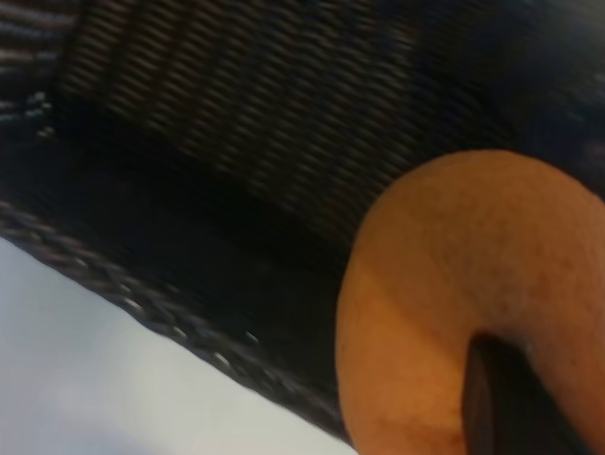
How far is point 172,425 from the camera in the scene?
35.1 centimetres

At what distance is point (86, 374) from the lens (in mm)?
343

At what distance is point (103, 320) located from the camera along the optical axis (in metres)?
0.339

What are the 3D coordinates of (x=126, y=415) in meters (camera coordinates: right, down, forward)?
(-0.123, 0.131, 0.349)

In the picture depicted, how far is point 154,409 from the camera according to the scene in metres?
0.350

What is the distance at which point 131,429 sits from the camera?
1.152 ft

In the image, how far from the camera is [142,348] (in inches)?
13.51

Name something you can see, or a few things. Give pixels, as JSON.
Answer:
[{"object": "orange", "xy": [447, 305]}]

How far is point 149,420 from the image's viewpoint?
0.351 metres

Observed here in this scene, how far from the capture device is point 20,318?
34.3 centimetres

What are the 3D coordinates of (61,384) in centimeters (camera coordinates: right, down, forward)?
(-16.5, 10.8, 34.4)
